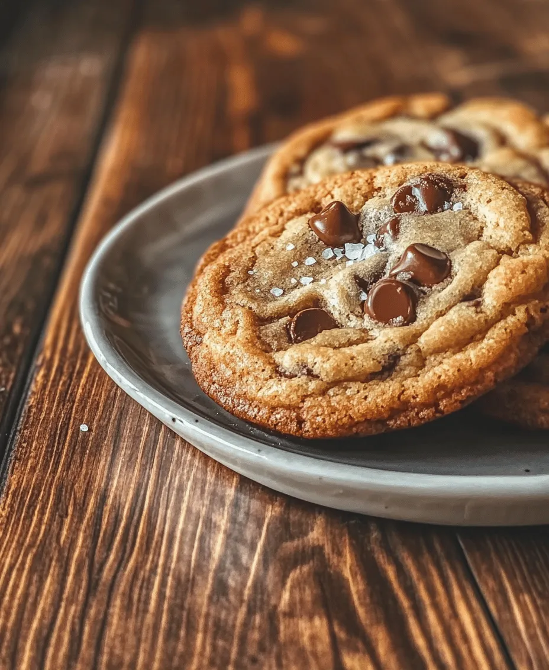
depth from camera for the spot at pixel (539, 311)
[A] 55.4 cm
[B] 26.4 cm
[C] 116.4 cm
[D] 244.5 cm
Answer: B
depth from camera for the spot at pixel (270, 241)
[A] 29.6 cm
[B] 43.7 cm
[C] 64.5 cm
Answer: A
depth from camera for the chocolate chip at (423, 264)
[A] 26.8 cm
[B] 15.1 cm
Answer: A
